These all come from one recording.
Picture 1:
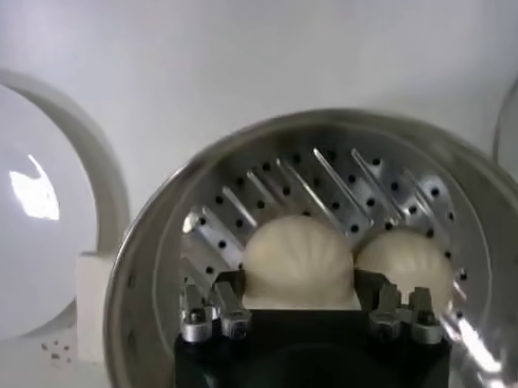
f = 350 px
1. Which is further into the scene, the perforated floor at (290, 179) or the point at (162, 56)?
That's the point at (162, 56).
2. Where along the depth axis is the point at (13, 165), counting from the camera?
Depth: 43.4 centimeters.
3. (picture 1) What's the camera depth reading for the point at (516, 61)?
It's 38.1 centimeters away.
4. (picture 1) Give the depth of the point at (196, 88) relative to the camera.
Maybe 41.0 centimeters.
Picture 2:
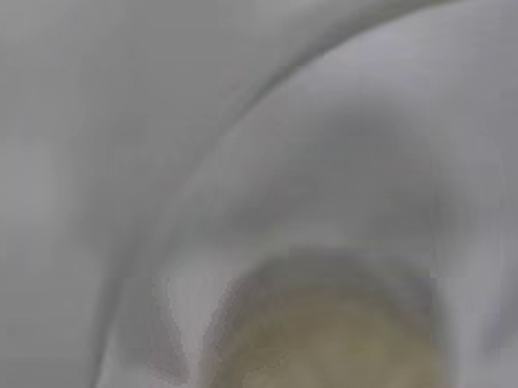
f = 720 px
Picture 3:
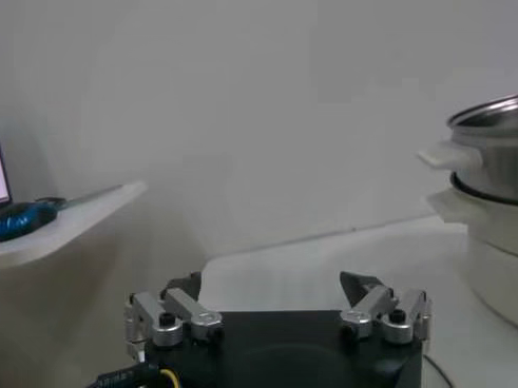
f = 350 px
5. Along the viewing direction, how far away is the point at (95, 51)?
68.2 centimeters, roughly.
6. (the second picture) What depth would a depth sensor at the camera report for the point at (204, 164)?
Looks like 24.9 centimeters.
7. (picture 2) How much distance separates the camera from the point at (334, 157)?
The depth is 25.7 centimeters.
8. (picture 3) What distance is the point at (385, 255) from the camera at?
I'd estimate 59.2 centimeters.
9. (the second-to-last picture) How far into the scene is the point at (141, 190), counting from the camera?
It's roughly 27.3 centimeters from the lens.
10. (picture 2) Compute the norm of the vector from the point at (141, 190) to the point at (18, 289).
They're about 5.9 centimeters apart.
